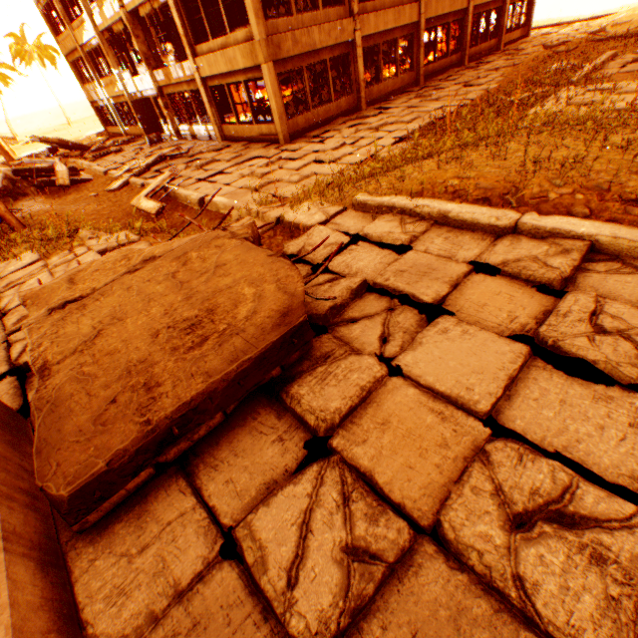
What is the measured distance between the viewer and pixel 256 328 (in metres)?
2.61

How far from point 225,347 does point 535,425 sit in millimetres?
2280

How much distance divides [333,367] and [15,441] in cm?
282

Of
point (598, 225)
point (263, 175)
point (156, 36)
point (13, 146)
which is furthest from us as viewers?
point (13, 146)

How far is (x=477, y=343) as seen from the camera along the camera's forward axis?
8.66ft

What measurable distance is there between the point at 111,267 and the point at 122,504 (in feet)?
10.00

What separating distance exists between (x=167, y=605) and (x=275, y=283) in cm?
235

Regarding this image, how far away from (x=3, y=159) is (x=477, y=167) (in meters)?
45.8

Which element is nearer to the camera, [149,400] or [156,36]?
[149,400]

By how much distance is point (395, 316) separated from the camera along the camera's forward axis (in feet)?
10.4

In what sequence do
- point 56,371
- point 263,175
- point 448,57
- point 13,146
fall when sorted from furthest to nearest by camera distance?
point 13,146, point 448,57, point 263,175, point 56,371

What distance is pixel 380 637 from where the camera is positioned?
154cm

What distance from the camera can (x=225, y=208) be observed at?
8.76m

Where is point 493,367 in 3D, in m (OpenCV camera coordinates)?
(1.34, 0.37, 2.44)

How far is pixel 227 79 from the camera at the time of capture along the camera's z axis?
44.3 feet

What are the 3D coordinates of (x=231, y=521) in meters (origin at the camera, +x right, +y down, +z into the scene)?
(-0.56, 1.30, 2.04)

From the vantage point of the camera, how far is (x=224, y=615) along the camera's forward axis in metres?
1.68

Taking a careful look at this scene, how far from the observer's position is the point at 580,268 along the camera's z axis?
3.16 m

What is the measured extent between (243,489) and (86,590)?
997 millimetres

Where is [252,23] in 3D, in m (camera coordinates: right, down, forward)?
(-2.26, -10.08, 10.88)

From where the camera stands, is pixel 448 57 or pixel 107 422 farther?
pixel 448 57

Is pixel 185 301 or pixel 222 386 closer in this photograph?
pixel 222 386

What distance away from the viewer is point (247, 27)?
1131 centimetres
